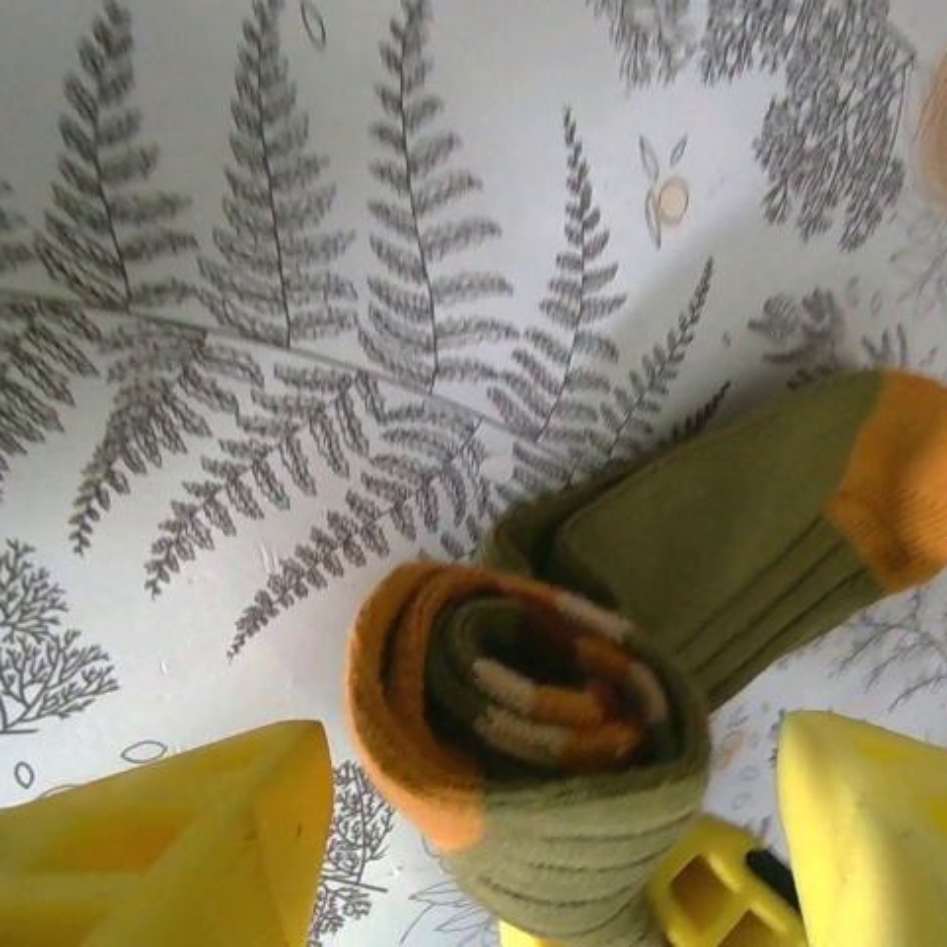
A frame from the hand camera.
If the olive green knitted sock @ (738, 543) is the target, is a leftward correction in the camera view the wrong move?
yes
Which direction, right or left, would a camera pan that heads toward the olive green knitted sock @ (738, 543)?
right
